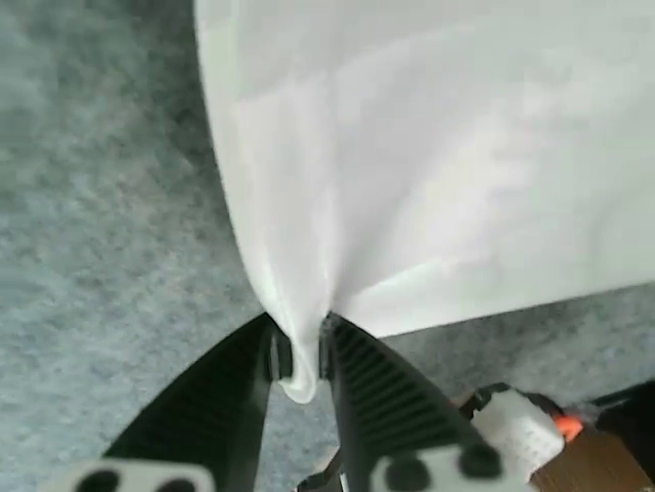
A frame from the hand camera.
Q: How far is it from the spot at <564, 426> over to the spot at <583, 167> in millimeters? Roughly is fine.
A: 158mm
Q: So how far away from us is the spot at <583, 167> in this picture in millimeters? Roughly is fine.
A: 128mm
Q: Is the spot at <564, 426> or the spot at <223, 33> the nearer one?
A: the spot at <223, 33>
